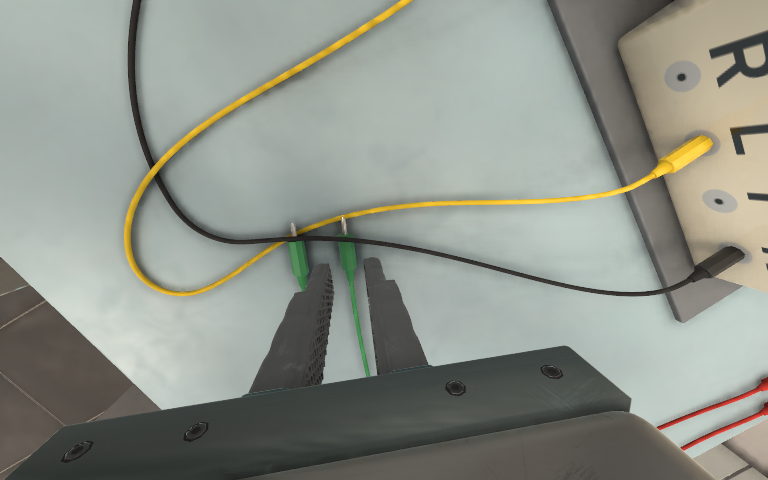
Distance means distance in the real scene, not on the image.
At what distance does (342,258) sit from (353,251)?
0.033 ft

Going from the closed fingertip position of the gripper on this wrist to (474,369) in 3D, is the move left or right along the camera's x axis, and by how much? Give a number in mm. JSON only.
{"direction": "right", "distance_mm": 48}

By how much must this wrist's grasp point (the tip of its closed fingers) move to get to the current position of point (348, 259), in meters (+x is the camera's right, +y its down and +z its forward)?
(-0.002, -0.011, 0.015)

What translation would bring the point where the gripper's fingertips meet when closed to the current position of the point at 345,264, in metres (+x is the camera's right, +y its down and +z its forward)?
(-0.005, -0.007, 0.017)

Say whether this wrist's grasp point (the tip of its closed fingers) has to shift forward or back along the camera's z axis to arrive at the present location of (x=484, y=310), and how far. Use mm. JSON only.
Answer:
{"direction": "forward", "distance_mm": 54}

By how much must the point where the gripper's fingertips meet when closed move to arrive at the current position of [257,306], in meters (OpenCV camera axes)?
(-0.078, 0.029, 0.029)

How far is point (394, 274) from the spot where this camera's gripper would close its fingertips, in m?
0.049

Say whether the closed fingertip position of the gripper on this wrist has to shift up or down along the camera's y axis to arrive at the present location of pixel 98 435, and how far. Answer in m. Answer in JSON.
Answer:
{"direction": "down", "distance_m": 0.018}

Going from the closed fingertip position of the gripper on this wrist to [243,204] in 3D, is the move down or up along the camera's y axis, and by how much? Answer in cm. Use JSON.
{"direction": "up", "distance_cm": 5.3}

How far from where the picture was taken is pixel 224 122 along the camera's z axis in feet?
0.652

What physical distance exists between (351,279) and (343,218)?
4.9cm

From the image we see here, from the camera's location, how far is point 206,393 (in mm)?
249

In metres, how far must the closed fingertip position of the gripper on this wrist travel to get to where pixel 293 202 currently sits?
0.071

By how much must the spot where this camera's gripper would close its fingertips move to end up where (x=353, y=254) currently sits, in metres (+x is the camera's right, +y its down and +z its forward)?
(0.002, -0.015, 0.017)

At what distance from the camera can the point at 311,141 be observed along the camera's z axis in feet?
0.682

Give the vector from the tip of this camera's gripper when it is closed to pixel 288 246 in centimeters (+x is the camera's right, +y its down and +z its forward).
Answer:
(-4.7, -2.1, 1.1)

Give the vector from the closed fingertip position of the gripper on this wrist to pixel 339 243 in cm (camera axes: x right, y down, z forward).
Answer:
(-0.9, -2.3, 1.3)

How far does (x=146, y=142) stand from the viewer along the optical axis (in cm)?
19.5

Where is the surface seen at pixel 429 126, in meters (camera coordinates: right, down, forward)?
(0.034, -0.085, 0.214)
